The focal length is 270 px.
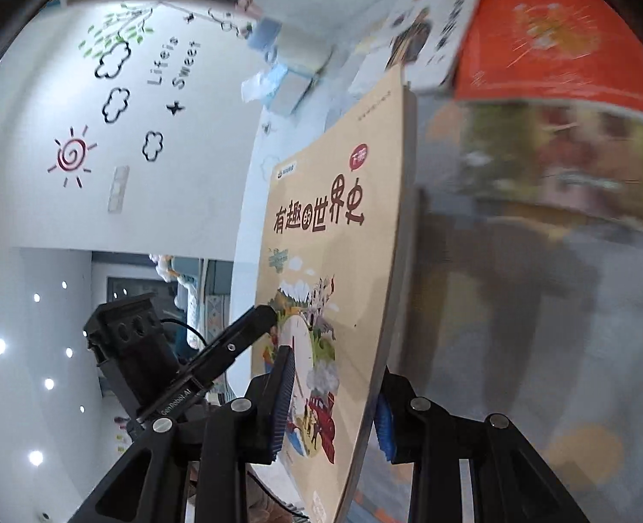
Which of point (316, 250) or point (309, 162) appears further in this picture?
point (309, 162)

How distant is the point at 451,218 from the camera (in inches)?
6.55

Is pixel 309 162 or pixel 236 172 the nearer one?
pixel 309 162

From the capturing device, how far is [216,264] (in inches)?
61.44

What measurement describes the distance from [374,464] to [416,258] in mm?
187

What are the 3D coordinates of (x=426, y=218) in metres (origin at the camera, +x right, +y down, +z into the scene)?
(0.077, -0.033, 0.184)

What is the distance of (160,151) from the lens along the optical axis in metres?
1.198

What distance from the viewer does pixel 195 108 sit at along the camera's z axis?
1.254 m

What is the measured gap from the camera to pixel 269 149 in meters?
0.517

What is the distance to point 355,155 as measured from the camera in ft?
0.379

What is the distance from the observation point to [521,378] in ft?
0.359

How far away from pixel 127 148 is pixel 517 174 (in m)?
1.646

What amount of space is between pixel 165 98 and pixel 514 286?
1764 mm

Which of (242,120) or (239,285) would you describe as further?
(242,120)

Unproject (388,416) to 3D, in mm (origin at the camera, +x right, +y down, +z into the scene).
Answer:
(22, 51, 75)

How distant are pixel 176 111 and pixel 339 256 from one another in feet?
5.390

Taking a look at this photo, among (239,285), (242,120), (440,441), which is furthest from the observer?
(242,120)

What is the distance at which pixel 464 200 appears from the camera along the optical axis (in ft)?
0.522

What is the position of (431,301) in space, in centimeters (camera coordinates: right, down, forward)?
(7.7, 2.7, 17.3)

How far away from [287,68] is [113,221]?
1283 millimetres

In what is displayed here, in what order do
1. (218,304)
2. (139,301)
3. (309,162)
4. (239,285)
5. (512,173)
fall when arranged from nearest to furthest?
1. (512,173)
2. (309,162)
3. (139,301)
4. (239,285)
5. (218,304)

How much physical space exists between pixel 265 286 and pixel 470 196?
17.2 centimetres

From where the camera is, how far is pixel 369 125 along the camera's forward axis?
0.348ft
